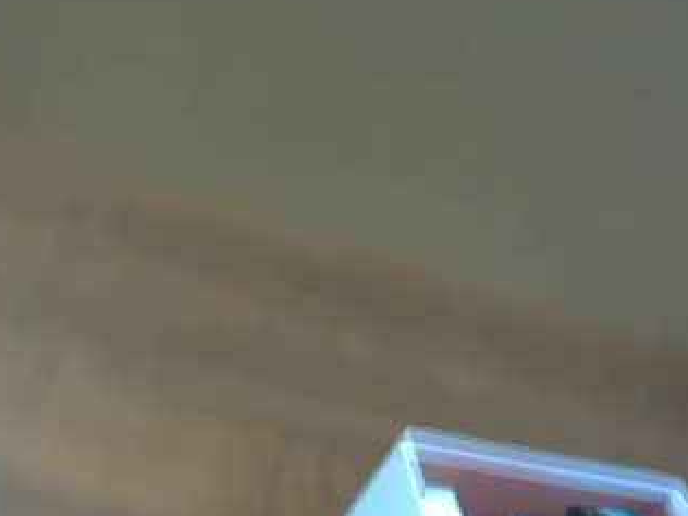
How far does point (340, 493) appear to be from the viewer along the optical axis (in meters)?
0.46

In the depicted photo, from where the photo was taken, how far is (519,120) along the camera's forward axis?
0.68 metres

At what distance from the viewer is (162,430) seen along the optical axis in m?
0.45

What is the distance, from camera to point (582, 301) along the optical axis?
2.603 ft

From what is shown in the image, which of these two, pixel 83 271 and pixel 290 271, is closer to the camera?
pixel 83 271

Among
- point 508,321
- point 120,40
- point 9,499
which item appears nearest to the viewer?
point 9,499

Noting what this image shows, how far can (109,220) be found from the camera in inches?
23.92

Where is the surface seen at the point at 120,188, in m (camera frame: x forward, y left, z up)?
(0.657, 0.214, 0.067)

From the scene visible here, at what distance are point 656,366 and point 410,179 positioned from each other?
12.33 inches

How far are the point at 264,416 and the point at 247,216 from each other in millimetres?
263

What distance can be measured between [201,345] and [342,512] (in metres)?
0.16

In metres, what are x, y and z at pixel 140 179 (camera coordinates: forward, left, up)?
(0.685, 0.203, 0.078)

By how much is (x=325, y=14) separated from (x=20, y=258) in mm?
326

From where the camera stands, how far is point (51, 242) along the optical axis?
0.55m

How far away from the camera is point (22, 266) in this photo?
51.6cm

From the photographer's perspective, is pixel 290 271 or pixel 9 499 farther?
pixel 290 271

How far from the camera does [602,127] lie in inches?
26.88

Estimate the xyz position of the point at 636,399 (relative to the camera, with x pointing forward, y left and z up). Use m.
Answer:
(0.700, -0.264, -0.132)

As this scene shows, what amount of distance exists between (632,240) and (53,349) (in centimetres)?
56.3

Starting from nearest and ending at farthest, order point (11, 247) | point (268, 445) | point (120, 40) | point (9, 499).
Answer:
1. point (9, 499)
2. point (268, 445)
3. point (11, 247)
4. point (120, 40)

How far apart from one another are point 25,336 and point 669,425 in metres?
0.56

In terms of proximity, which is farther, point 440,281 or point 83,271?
point 440,281

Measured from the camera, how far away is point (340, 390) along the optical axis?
21.50 inches
